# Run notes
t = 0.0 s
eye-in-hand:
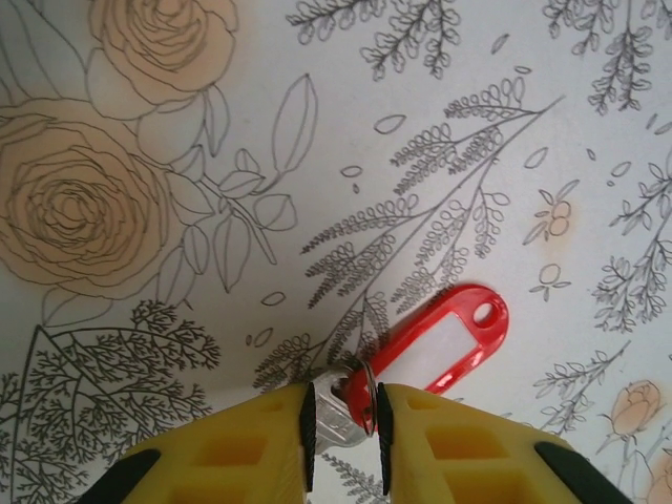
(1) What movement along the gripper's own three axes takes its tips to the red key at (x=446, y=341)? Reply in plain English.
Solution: 2.6 cm right, 0.4 cm up and 1.7 cm forward to reach the red key at (x=446, y=341).
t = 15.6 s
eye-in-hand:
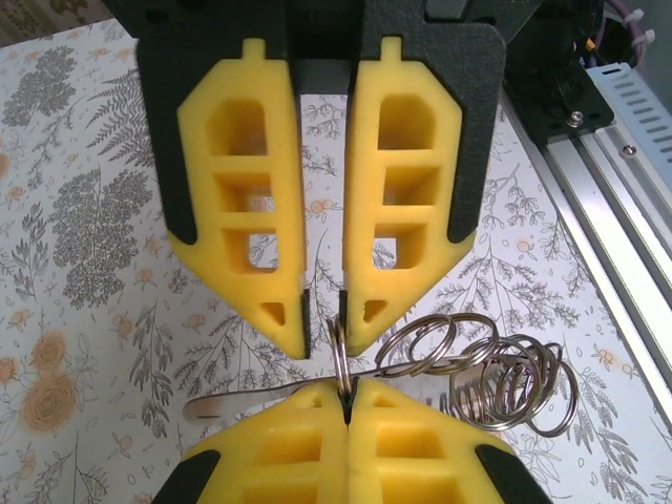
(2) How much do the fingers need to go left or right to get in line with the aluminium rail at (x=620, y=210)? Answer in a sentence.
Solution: It's 22.3 cm right.
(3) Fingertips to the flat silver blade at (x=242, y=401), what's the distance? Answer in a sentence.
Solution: It measures 23.2 cm.
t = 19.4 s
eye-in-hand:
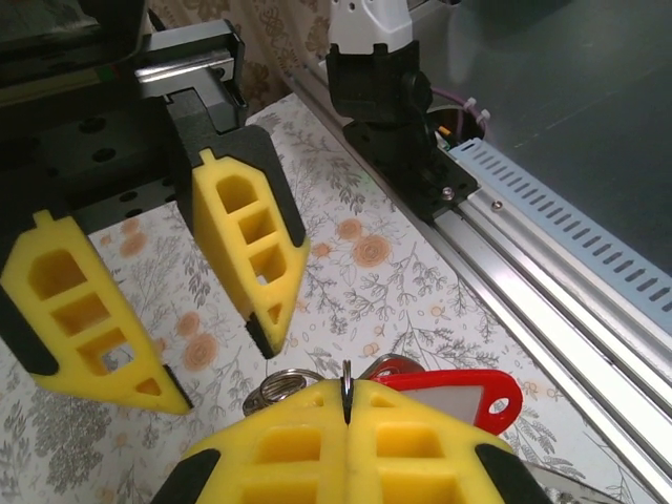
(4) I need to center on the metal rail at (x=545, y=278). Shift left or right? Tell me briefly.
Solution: Going by the photo, right.
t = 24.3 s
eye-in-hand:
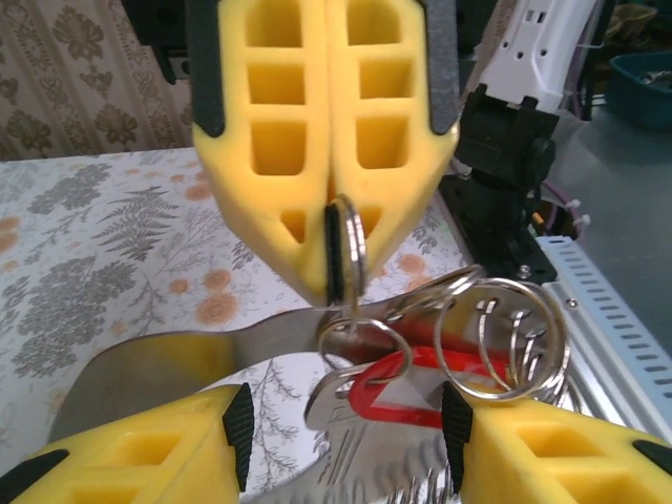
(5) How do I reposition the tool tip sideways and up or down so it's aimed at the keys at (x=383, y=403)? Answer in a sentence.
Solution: You'd go 0.9 cm right and 0.8 cm down.
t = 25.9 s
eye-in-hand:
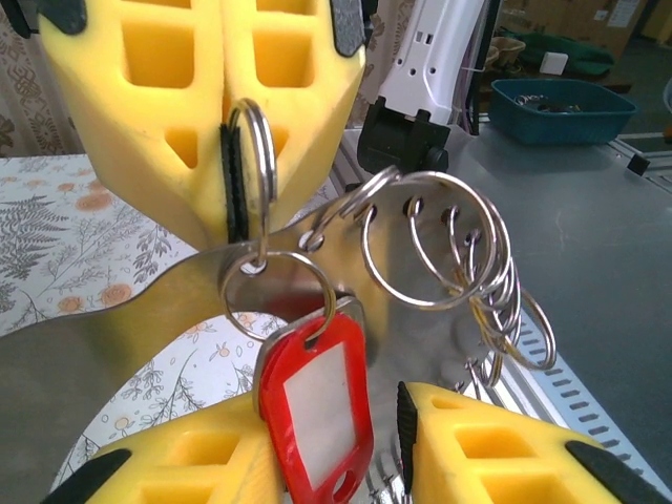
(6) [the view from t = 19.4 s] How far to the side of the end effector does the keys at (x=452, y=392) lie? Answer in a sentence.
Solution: My estimate is 2.6 cm right.
